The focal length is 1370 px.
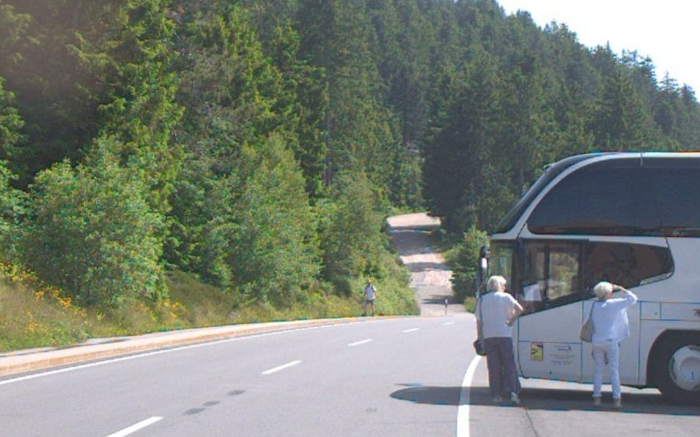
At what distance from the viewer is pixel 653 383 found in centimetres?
2043

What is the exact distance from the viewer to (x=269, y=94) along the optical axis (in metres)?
75.6

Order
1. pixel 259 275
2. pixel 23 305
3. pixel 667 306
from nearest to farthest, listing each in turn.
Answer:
pixel 667 306, pixel 23 305, pixel 259 275

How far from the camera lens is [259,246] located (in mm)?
57744

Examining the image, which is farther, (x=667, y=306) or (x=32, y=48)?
(x=32, y=48)

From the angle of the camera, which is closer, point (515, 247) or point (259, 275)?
point (515, 247)

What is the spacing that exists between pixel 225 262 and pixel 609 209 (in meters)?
39.9

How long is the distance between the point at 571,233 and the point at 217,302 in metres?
34.6

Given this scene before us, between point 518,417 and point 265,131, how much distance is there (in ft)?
197

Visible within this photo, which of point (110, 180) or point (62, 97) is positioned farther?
point (62, 97)

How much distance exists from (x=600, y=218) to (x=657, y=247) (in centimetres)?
87

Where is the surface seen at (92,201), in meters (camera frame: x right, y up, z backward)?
(-7.11, 0.43, -37.61)

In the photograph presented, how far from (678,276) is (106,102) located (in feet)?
96.8

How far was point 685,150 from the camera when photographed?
20313 mm

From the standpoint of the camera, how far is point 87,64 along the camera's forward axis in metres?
44.3

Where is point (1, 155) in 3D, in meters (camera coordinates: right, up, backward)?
(-11.05, 1.92, -43.02)

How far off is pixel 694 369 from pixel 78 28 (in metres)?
32.5

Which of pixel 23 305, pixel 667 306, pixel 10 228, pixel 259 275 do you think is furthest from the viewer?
pixel 259 275

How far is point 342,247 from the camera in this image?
257ft

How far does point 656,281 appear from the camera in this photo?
19.4 m

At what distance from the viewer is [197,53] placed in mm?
67921

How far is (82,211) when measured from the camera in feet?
124

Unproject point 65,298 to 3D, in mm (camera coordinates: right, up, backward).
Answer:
(-7817, -2086, -37297)
